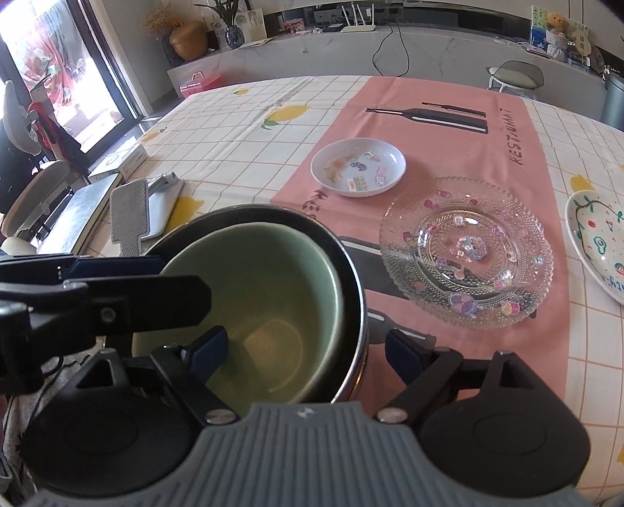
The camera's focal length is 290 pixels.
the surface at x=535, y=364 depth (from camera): 15 centimeters
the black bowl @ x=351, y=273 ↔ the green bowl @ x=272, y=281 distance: 4 centimeters
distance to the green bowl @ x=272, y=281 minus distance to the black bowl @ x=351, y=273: 3 centimeters
